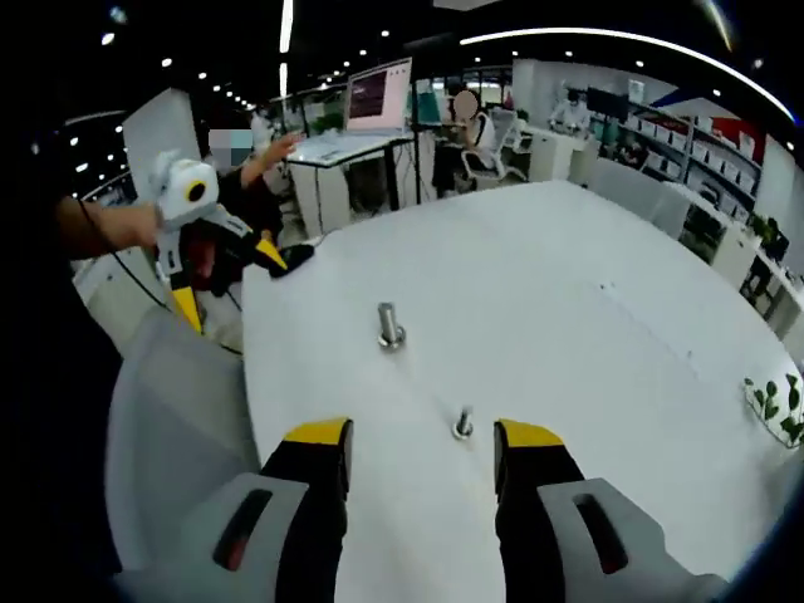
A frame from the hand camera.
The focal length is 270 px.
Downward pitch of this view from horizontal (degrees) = 41 deg
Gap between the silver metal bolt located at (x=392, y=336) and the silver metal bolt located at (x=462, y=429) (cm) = 12 cm
